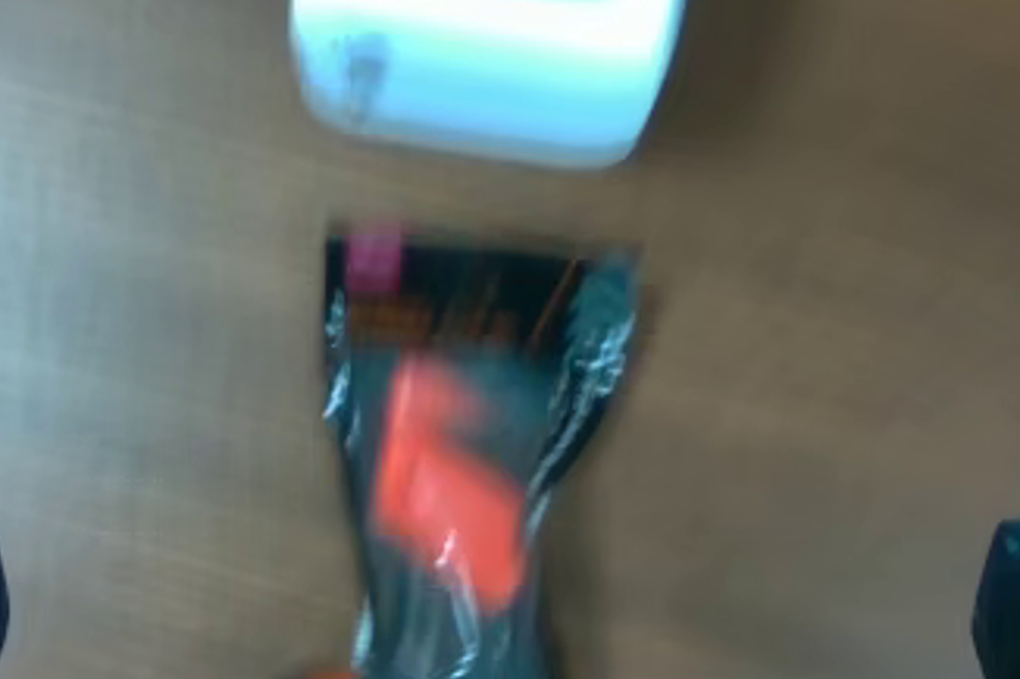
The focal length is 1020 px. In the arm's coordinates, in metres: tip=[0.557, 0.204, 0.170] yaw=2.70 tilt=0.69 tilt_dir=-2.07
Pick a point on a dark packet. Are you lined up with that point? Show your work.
Dark packet: pixel (477, 333)
Spot straight below the gripper: (464, 505)
Offset right in the picture ≈ 0.003 m
Offset up in the picture ≈ 0.042 m
Picture right, in the arm's axes = (cos(yaw), sin(yaw)) = (cos(2.70), sin(2.70)) = (-0.904, 0.427)
Picture up, in the arm's axes = (-sin(yaw), cos(yaw)) = (-0.427, -0.904)
Move = offset right · picture right + offset up · picture up = 0.003 · (-0.904, 0.427) + 0.042 · (-0.427, -0.904) = (-0.021, -0.037) m
New position = tip + move = (0.557, 0.204) + (-0.021, -0.037) = (0.536, 0.167) m
Distance to move = √((-0.021)² + (-0.037)²) = 0.043 m
Lined up (within 0.02 m)? 0.043 ≥ 0.02, so no
